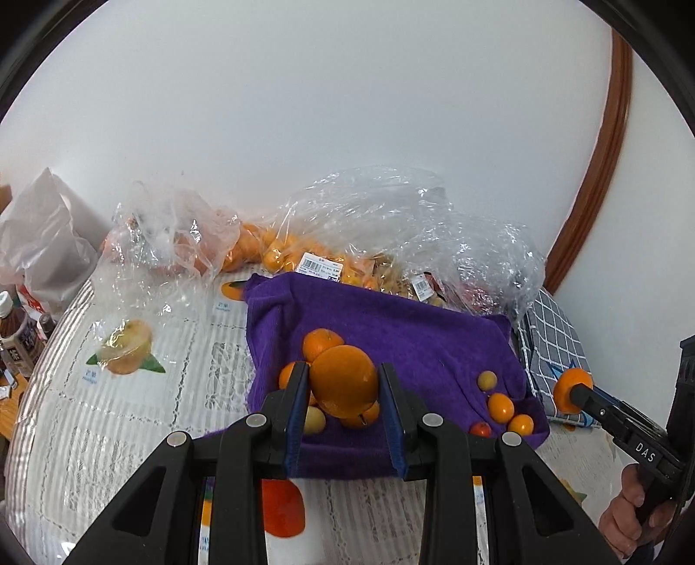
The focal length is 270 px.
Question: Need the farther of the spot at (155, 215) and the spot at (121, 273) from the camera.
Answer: The spot at (155, 215).

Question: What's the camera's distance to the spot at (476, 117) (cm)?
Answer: 35.5cm.

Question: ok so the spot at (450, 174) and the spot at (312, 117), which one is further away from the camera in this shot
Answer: The spot at (450, 174).

